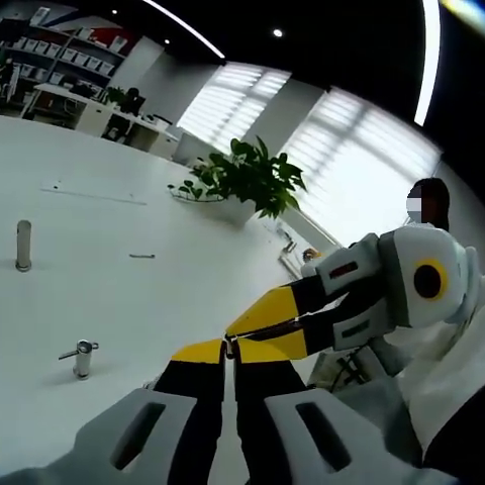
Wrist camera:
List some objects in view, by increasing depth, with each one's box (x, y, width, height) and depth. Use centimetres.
- green potted plant: [168, 137, 138, 88], 78.8 cm
- white desk: [20, 84, 157, 68], 190.7 cm
- white window blind: [283, 89, 158, 157], 201.9 cm
- green potted plant: [104, 87, 22, 17], 217.8 cm
- white window blind: [177, 63, 113, 91], 309.0 cm

